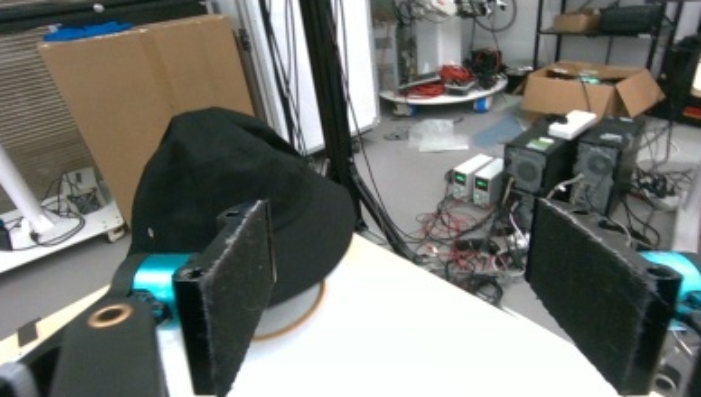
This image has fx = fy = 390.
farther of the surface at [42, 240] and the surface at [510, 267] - The surface at [42, 240].
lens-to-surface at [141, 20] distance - 1.81 m.
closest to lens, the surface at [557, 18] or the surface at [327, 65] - The surface at [327, 65].
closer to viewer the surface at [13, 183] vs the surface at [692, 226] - The surface at [692, 226].
